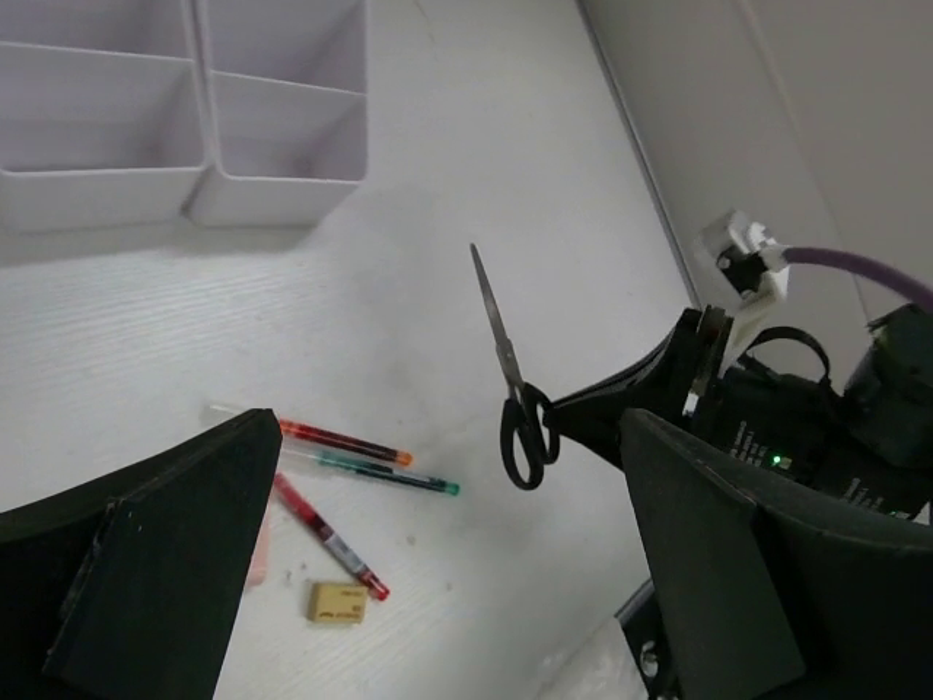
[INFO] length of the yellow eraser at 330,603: 3.5 centimetres
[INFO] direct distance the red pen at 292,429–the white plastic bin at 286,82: 20.3 centimetres
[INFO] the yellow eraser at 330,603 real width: 2.3 centimetres
